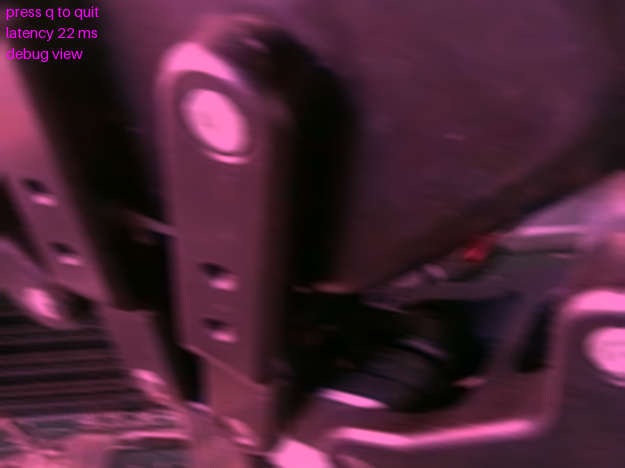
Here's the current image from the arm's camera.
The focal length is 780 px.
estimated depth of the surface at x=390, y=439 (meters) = 0.097
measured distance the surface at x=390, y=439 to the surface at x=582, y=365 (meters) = 0.033
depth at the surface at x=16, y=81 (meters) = 0.068
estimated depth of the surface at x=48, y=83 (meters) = 0.069
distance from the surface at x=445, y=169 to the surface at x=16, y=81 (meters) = 0.037
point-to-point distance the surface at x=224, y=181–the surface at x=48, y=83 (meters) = 0.018
